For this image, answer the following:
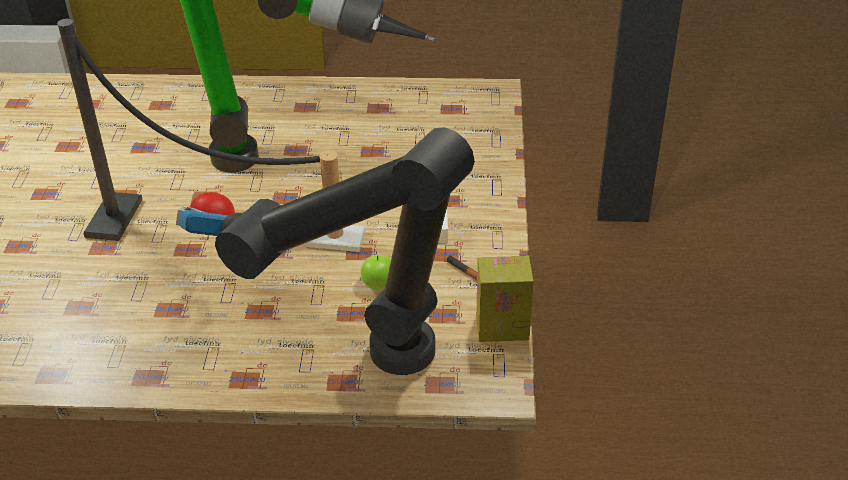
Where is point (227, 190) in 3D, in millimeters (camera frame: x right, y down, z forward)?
(-369, -93, 2074)

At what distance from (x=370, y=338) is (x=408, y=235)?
0.851 ft

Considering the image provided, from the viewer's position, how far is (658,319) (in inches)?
120.66

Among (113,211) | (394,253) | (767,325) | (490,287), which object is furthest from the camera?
(767,325)

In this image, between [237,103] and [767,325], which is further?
[767,325]

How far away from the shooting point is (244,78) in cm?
237.1

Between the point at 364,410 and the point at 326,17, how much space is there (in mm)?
739

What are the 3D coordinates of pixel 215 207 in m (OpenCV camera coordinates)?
(-0.338, -0.053, 1.790)

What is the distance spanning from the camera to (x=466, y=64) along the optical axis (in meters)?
4.094

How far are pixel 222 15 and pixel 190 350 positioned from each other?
7.926ft

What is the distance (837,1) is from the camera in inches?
174.17

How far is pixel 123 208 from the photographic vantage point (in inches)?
79.23

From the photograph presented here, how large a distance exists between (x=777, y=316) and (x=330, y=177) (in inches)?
66.75

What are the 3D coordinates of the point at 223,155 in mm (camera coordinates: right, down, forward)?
(-340, -143, 1872)

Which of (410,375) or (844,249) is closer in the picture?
(410,375)

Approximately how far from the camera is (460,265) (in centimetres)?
188.8

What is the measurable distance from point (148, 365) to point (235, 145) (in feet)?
1.695

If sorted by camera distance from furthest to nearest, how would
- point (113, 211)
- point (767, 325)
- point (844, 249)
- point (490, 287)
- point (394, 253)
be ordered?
1. point (844, 249)
2. point (767, 325)
3. point (113, 211)
4. point (490, 287)
5. point (394, 253)

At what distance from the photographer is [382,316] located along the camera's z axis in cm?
165.1

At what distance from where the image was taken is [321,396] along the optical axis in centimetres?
168.2

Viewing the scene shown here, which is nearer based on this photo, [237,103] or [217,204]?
[217,204]

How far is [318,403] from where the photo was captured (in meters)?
1.671

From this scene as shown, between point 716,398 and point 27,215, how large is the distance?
1.751m
